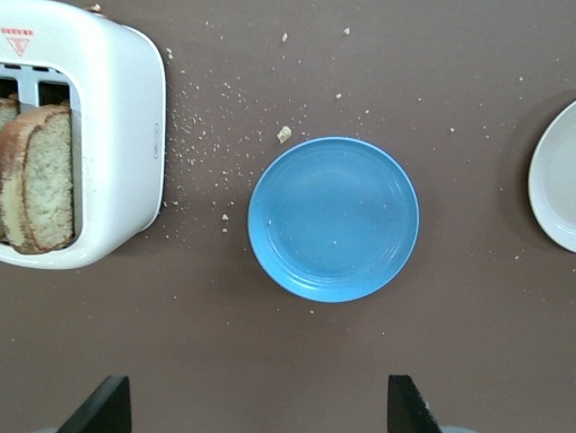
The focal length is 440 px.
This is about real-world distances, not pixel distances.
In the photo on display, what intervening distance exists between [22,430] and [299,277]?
460mm

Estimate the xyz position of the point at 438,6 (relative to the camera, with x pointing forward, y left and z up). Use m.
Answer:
(0.471, -0.163, 0.227)

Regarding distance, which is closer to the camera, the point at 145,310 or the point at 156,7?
the point at 156,7

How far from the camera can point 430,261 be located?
542 millimetres

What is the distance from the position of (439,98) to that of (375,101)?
7.3 cm

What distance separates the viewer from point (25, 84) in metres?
0.347

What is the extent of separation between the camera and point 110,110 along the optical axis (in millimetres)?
357

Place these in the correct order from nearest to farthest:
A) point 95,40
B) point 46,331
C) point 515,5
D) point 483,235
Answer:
point 95,40
point 515,5
point 483,235
point 46,331

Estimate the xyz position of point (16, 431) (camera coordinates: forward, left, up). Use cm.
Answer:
(61.4, 38.6, -30.5)

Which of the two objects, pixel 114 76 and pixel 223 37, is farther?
pixel 223 37

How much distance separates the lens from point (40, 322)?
0.571 metres

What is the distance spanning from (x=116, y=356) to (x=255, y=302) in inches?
8.06

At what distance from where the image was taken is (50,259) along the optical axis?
1.237 feet

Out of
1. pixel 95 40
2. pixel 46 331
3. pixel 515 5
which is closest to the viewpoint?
pixel 95 40

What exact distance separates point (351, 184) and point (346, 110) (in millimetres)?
85

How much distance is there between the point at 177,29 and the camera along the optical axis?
1.577 feet

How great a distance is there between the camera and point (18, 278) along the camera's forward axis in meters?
0.556

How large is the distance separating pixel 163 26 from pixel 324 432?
1.830 feet

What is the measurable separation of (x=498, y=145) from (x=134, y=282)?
0.471 meters

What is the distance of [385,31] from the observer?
0.478 meters

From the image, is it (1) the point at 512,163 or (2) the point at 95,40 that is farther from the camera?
(1) the point at 512,163

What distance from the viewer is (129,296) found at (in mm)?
560

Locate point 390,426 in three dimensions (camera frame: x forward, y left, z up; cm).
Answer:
(14.8, -3.5, -7.2)
